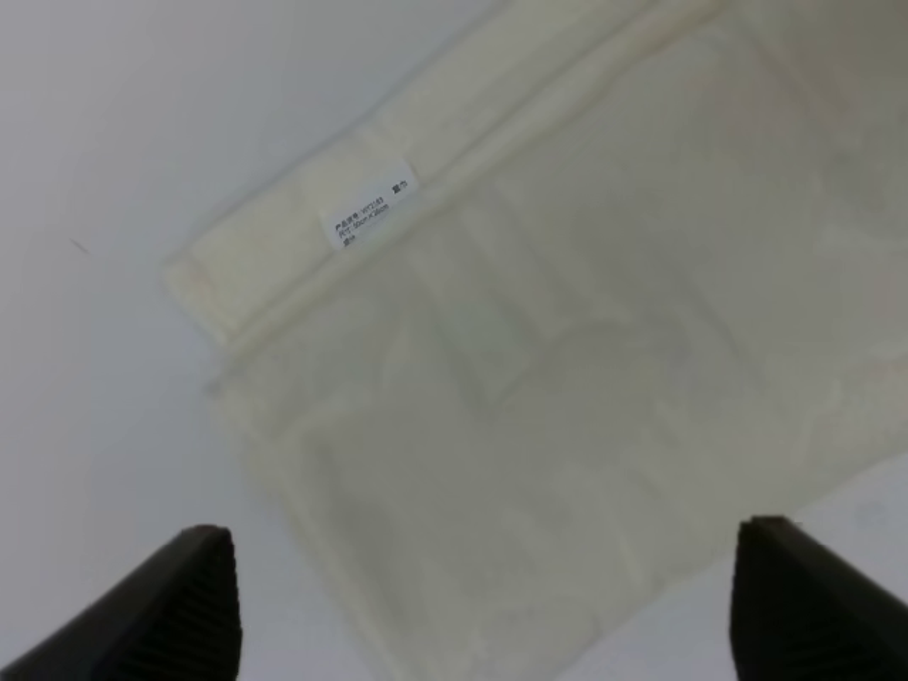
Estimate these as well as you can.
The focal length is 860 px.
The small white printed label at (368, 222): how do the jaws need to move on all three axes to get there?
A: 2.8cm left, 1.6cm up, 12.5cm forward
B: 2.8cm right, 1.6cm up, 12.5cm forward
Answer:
A
